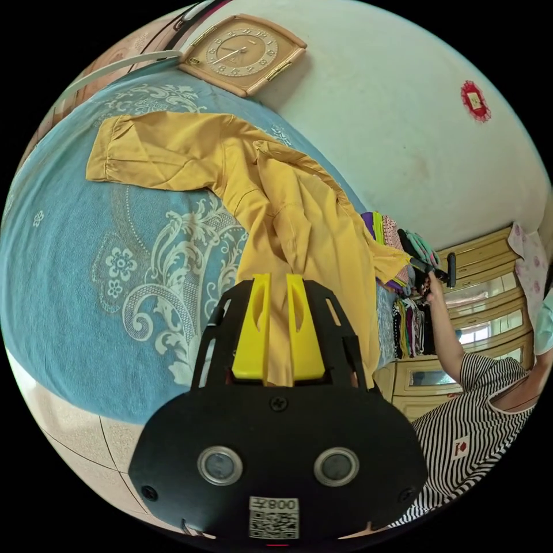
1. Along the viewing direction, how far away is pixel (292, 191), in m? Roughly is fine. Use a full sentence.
Measured from the camera, pixel (292, 191) is 0.37 meters away.
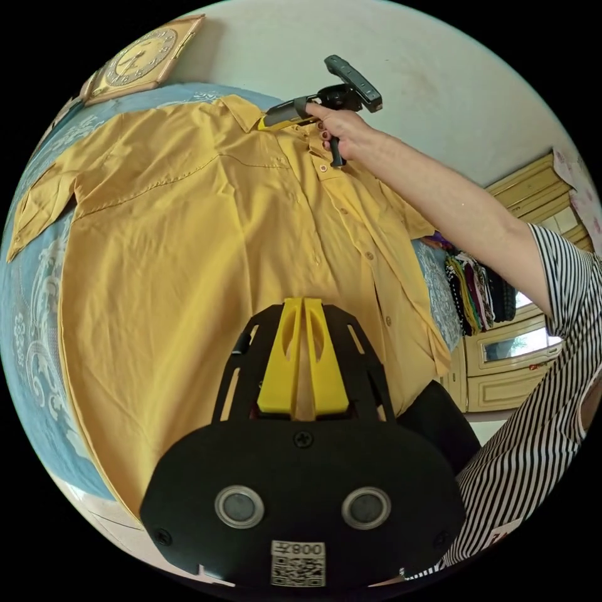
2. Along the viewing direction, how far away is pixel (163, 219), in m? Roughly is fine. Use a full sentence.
Measured from the camera, pixel (163, 219) is 0.14 meters away.
